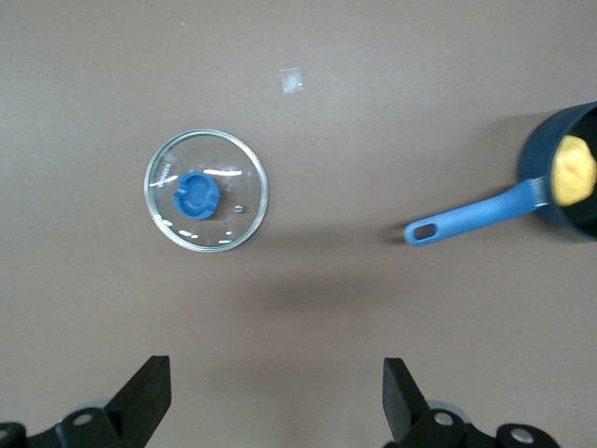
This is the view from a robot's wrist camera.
### Before I do anything, I need to know how wide the lid is.
roughly 17.5 centimeters

### Estimate the true distance between the handle located at x=523, y=198 and the lid located at x=206, y=181.
roughly 38.2 centimeters

### What's the depth to the handle?
roughly 41.5 centimeters

